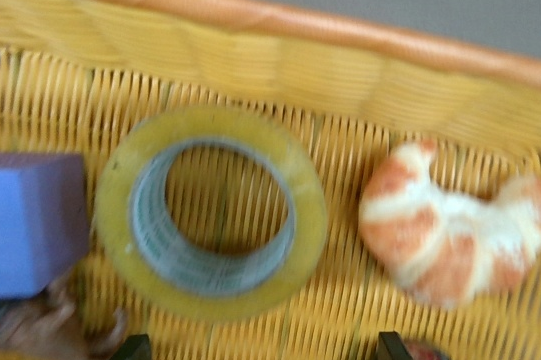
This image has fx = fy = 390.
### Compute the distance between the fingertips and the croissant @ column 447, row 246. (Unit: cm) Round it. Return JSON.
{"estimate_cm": 10}

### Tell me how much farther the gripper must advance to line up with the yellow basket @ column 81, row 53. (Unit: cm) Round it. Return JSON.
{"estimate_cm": 5}

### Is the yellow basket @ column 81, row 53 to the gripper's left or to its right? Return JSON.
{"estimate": "left"}

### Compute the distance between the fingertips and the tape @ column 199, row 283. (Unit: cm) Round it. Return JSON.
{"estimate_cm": 6}

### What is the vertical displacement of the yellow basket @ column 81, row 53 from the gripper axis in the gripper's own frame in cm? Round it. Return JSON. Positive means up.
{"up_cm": 13}

